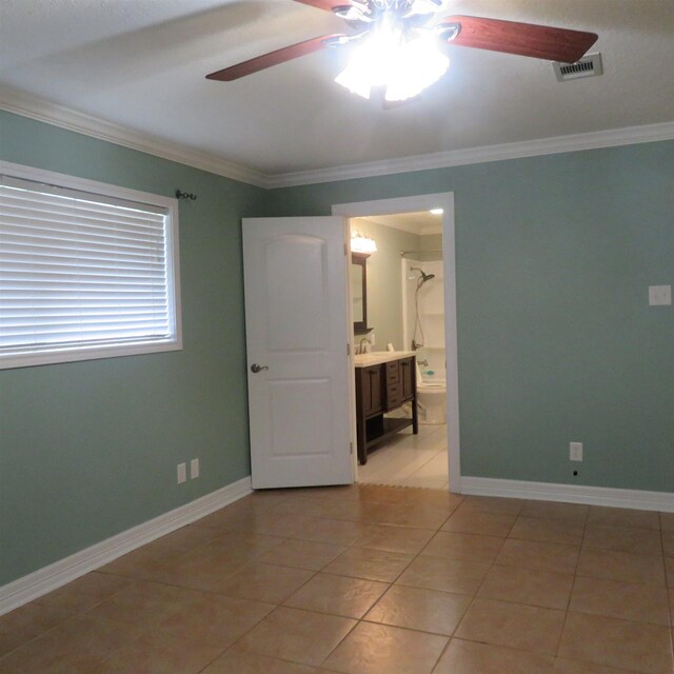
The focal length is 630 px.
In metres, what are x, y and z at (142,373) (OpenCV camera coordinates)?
(-1.10, 0.20, 3.54)

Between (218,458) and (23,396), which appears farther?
(218,458)

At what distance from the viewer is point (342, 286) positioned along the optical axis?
448cm

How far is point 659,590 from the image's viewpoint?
279 cm

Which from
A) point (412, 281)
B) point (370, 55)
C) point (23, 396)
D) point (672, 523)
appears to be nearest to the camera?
point (370, 55)

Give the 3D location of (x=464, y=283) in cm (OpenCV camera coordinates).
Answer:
(86, -36, 424)

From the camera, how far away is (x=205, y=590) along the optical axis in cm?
294

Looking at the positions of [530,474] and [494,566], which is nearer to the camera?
[494,566]

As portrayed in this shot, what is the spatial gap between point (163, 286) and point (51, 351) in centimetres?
91

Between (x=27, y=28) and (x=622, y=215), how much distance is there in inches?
129

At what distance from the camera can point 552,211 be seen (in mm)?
3986

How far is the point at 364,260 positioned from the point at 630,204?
280 centimetres

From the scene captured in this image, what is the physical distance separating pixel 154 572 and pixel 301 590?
31.4 inches

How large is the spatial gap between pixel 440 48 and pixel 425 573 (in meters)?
2.35

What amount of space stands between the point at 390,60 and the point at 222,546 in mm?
2678

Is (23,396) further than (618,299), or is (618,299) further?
(618,299)

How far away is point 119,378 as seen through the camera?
3383 mm

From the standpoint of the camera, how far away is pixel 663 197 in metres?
3.72

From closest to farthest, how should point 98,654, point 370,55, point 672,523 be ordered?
point 370,55 → point 98,654 → point 672,523

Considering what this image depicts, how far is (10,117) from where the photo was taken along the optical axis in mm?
2826

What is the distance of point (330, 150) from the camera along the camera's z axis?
399 centimetres

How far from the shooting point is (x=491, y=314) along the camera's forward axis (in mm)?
4172

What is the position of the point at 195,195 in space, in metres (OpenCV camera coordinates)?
(-0.90, -0.90, 3.99)
